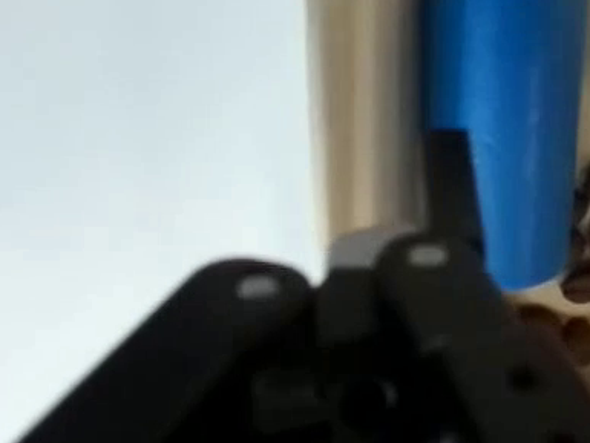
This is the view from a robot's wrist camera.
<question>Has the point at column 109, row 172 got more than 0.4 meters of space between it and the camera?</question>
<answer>no</answer>
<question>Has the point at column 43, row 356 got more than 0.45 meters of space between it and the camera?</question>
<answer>no</answer>
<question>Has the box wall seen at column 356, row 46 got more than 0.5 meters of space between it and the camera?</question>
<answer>no</answer>
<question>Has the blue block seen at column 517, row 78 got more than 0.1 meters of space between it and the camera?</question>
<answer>yes</answer>
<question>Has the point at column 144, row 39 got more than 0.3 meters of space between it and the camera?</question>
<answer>no</answer>
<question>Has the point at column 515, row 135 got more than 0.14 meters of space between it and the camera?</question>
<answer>yes</answer>
